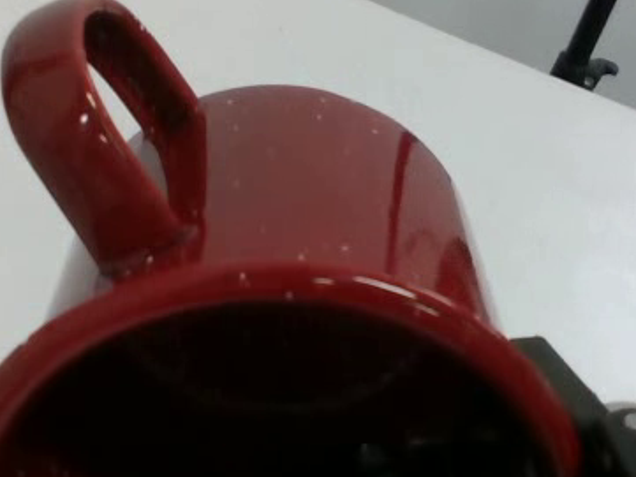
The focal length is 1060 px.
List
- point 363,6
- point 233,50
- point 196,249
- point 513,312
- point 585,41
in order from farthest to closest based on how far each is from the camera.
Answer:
point 585,41, point 363,6, point 233,50, point 513,312, point 196,249

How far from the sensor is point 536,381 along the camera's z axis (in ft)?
0.467

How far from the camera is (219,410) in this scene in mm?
219

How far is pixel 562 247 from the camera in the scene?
0.508m

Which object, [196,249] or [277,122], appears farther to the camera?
[277,122]

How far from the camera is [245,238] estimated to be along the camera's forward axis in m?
0.138

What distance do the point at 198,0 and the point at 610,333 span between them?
0.921 feet

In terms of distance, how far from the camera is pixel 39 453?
0.177m

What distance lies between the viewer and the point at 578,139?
0.579 m

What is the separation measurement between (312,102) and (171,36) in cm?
37.0

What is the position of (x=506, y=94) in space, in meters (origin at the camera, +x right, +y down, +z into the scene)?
(0.105, -0.080, 0.594)

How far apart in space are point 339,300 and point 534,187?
0.422 m

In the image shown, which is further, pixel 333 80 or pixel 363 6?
pixel 363 6

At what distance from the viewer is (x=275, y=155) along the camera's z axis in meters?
0.169

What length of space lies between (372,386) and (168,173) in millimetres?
78

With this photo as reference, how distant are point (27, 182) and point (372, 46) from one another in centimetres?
22.5

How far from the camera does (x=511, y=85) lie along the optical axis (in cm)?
60.3

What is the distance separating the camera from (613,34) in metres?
0.911

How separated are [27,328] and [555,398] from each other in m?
0.283

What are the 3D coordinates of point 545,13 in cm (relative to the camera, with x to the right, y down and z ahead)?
(20.0, -19.9, 94.6)

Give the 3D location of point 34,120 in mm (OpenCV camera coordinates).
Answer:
(-35, -15, 134)

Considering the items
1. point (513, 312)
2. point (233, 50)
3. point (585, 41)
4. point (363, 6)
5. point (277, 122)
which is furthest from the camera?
point (585, 41)

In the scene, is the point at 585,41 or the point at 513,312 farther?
the point at 585,41
